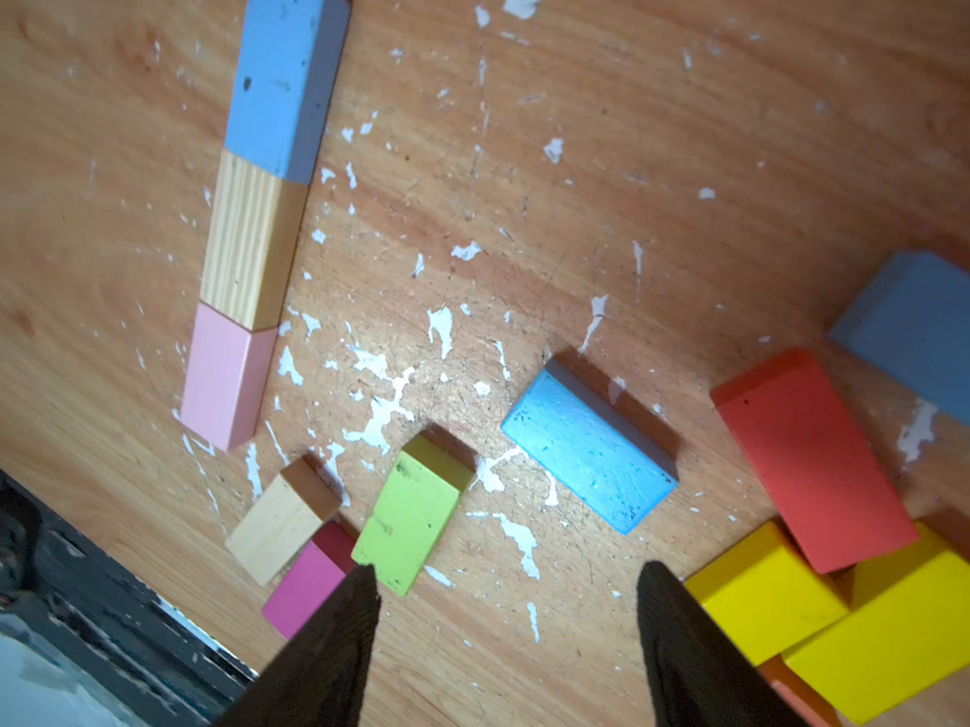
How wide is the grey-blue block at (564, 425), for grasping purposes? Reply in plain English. Something like 3.0 cm.
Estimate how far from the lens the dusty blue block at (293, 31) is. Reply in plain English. Close to 13.8 cm.
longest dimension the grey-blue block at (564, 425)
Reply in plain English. I'd say 5.7 cm.
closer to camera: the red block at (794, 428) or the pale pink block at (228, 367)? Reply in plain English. The red block is in front.
